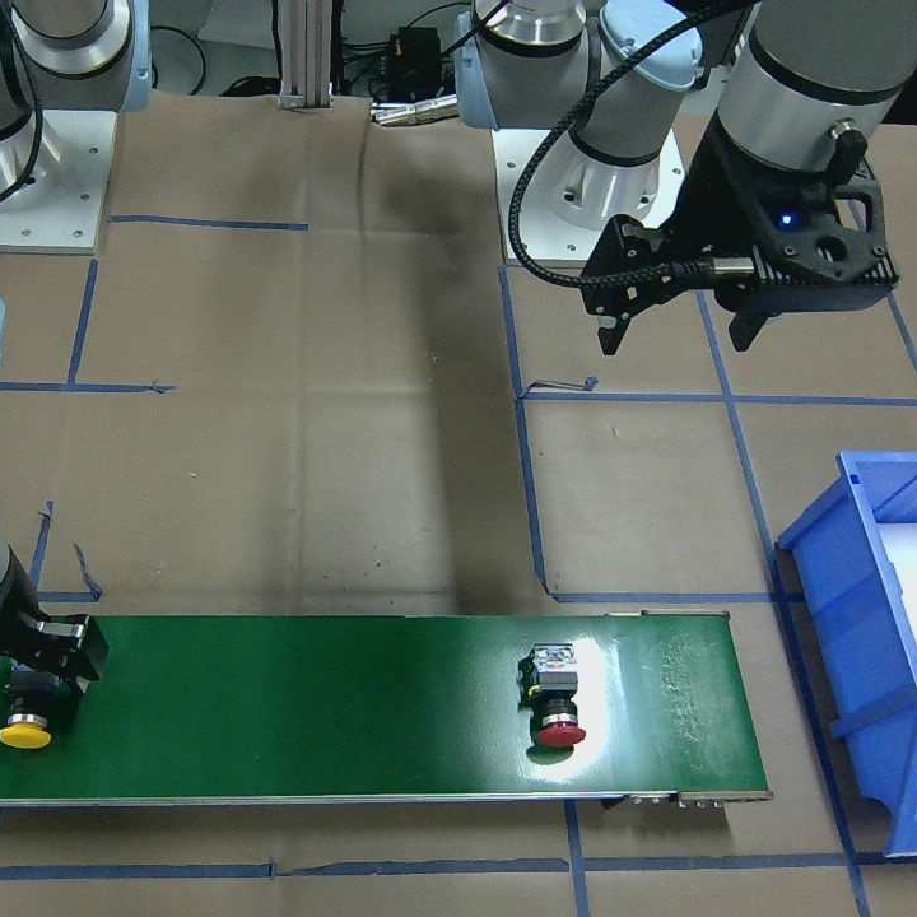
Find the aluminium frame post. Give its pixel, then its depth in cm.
(306, 27), 108.9 cm
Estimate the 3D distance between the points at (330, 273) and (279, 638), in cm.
48.0
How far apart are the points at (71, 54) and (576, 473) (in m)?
0.663
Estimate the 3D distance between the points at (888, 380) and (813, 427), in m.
0.130
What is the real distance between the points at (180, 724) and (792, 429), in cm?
72.2
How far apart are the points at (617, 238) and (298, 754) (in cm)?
46.3
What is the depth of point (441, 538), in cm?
89.5
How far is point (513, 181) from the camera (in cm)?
113.1
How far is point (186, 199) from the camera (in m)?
1.105
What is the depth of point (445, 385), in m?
0.988
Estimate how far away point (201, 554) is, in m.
0.873
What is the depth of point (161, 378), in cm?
97.5
